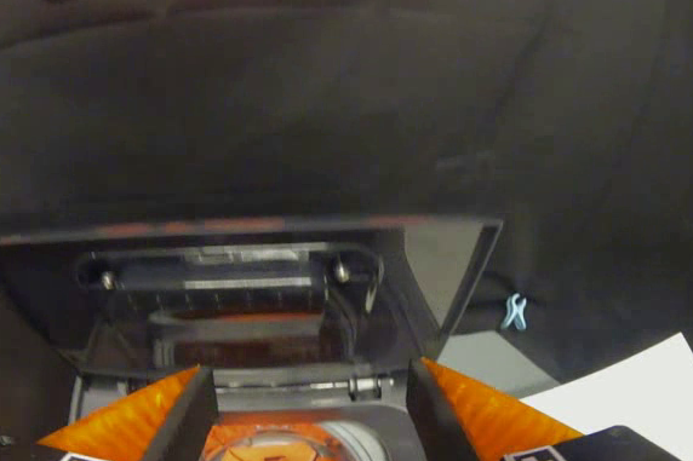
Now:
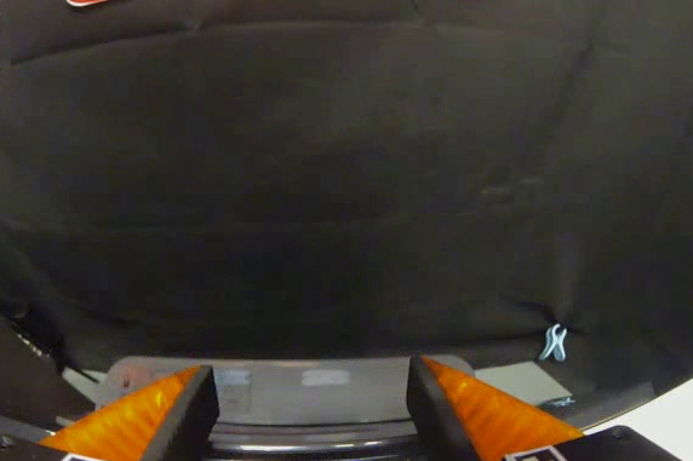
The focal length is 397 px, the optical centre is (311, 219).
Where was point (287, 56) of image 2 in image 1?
[249, 40]
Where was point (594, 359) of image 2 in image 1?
[554, 330]
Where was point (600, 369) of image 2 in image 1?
[560, 340]
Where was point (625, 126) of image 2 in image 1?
[578, 105]
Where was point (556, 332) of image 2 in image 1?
[516, 301]
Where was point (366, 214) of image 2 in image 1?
[325, 187]
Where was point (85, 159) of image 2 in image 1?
[58, 141]
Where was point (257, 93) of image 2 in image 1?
[220, 75]
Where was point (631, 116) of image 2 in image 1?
[585, 96]
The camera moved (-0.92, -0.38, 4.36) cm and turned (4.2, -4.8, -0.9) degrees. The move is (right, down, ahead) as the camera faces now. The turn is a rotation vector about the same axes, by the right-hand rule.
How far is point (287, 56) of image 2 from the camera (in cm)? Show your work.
Same point in image 1: (249, 40)
Lens distortion: too large to triangulate
Estimated depth ≈ 52.0 cm
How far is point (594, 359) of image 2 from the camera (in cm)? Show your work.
Same point in image 1: (554, 330)
Lens distortion: too large to triangulate
Estimated depth ≈ 96.1 cm
